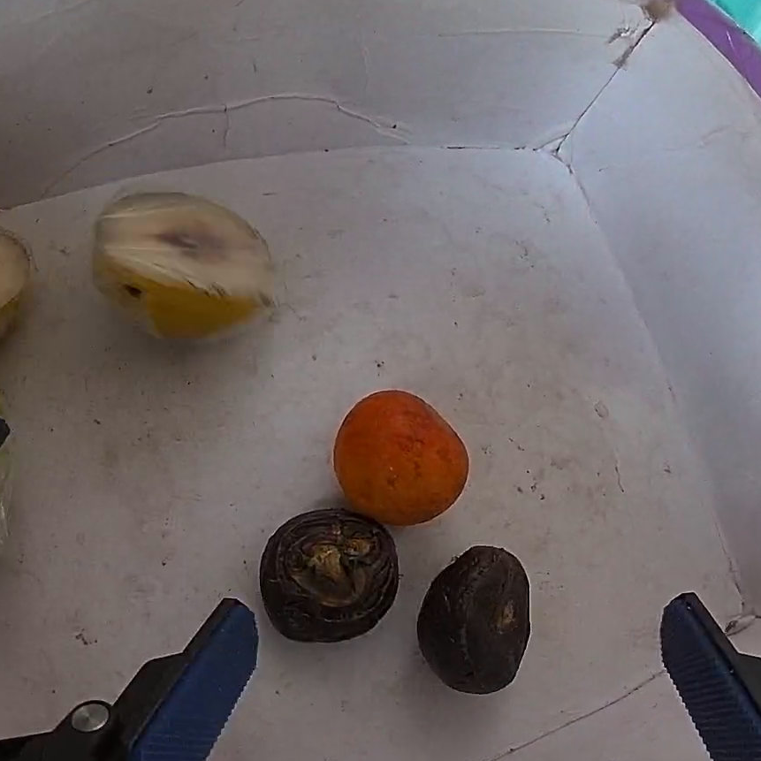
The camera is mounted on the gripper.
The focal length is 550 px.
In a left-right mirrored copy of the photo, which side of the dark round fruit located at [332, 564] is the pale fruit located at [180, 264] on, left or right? right
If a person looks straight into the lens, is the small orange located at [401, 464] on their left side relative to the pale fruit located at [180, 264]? yes
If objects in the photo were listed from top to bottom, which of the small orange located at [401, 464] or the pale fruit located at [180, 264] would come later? the small orange
